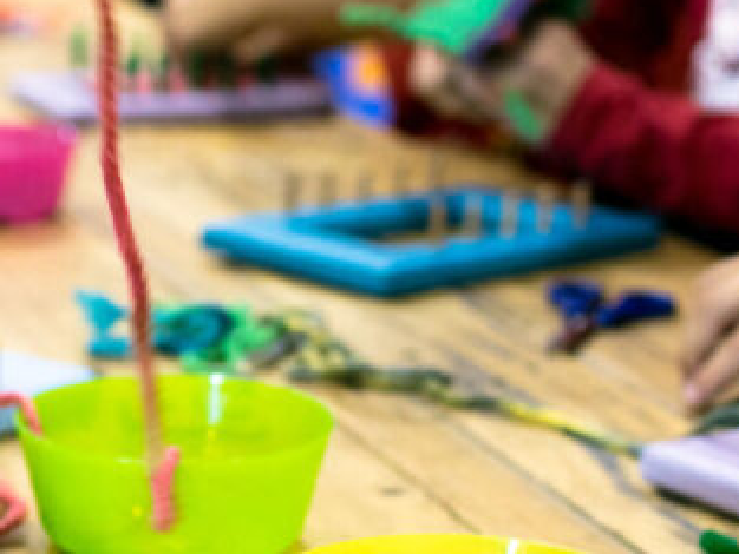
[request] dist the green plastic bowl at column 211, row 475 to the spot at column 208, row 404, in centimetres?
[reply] 10.0
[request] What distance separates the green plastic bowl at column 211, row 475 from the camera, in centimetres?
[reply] 103.8
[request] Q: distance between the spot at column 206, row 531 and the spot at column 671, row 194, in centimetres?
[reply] 62.2
